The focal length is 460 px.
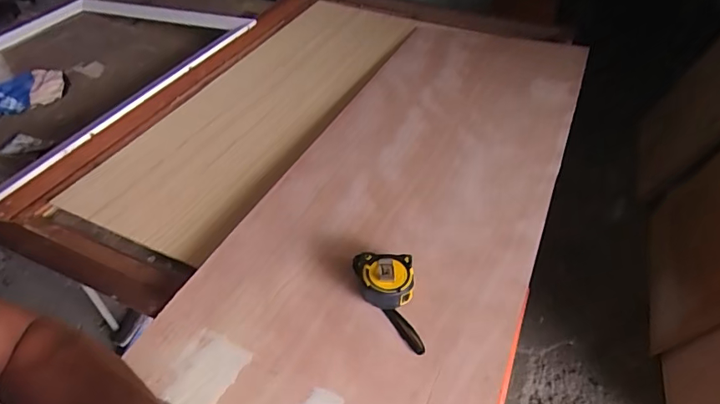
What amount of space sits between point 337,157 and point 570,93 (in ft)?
1.565

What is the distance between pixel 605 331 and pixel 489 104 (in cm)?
100.2

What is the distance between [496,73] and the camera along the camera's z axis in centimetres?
97.6

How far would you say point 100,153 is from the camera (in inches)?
33.44

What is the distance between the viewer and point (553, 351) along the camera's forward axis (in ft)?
4.799

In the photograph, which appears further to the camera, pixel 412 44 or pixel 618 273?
pixel 618 273

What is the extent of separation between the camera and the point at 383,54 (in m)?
1.144

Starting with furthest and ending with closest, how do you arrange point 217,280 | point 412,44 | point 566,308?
point 566,308 > point 412,44 > point 217,280

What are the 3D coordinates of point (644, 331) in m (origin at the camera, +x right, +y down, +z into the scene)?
(0.903, 0.412, 1.474)

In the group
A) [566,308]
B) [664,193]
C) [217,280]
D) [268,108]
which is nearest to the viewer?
[217,280]

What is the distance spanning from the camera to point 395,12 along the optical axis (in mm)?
1217

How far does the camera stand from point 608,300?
5.088ft

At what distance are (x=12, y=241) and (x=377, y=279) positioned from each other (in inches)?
22.12

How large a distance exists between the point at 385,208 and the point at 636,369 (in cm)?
117.0

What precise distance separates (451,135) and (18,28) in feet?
4.052

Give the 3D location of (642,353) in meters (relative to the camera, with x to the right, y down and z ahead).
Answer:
(0.874, 0.469, 1.435)

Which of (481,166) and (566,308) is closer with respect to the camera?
(481,166)

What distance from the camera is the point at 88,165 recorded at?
0.832 m

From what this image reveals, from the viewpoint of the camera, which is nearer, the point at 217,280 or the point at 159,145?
the point at 217,280

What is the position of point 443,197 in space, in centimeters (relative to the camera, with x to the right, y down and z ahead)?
(13.2, -0.7, 73.7)

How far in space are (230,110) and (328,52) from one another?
286 mm

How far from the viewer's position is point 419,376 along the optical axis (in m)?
0.516

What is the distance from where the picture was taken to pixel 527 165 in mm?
777
